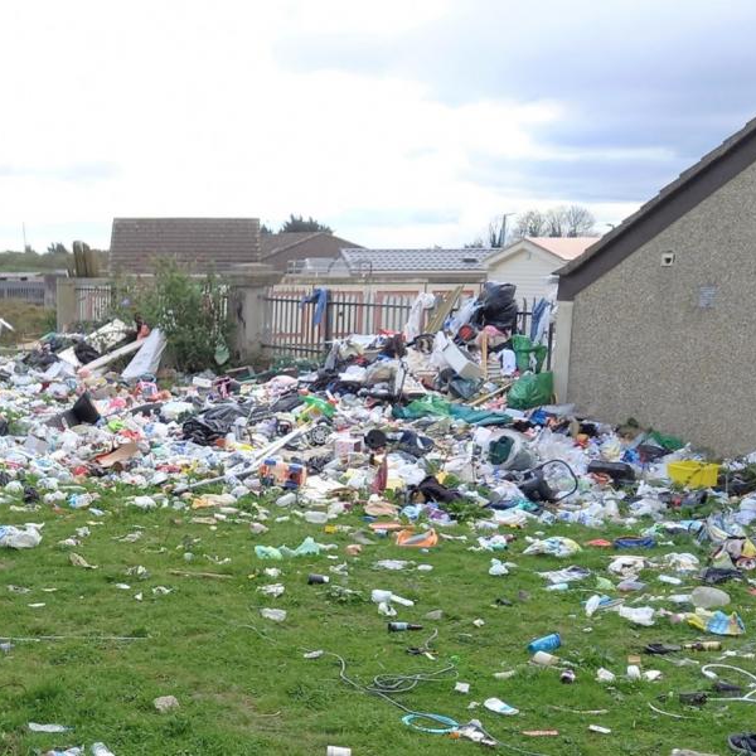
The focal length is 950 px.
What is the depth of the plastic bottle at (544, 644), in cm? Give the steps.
Edges: (528, 650), (561, 639)
Real size ≈ 18.3 cm
Size in pixels = √((561 - 528)² + (650 - 639)²) = 35 px
Distance = focal length · real size / size in pixels = 950 · 18.3 / 35 = 496.7 cm
